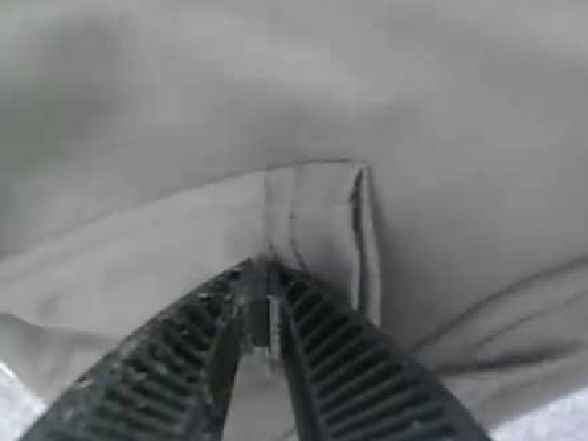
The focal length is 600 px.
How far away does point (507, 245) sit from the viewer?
0.13 m

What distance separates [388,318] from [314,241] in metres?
0.03

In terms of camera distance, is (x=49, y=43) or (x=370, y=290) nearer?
(x=49, y=43)

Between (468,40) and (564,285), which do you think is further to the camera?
(564,285)

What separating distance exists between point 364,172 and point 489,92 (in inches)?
1.15

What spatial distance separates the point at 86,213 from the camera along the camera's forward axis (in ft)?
0.45

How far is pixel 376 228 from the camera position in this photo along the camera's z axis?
131mm

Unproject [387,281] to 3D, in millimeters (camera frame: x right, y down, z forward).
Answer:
(21, 14, 138)

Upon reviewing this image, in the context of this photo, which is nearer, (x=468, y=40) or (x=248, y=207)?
(x=468, y=40)

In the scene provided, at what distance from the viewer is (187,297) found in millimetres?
119

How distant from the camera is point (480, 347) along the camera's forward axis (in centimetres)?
14.3

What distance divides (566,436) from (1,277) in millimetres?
155

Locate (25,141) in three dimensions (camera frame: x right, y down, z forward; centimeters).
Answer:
(-5.7, -1.7, 12.8)

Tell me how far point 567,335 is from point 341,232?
59mm

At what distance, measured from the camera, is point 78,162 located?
0.13 meters

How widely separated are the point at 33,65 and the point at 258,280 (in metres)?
0.06

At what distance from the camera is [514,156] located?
0.395ft

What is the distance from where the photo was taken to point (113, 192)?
0.439 ft

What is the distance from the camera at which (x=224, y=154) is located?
0.418ft

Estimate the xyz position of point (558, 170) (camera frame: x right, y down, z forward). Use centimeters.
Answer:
(5.3, -1.0, 12.1)
